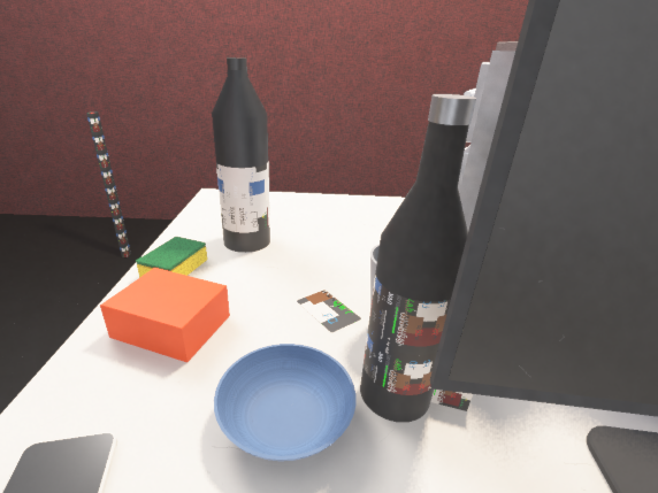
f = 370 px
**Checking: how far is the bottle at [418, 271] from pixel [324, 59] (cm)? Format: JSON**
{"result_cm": 235.0}

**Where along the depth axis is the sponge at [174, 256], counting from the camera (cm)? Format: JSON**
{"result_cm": 57.2}

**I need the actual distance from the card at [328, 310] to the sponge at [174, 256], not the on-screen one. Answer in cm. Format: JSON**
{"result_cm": 25.6}

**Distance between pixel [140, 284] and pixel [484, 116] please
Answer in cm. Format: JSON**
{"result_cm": 48.2}

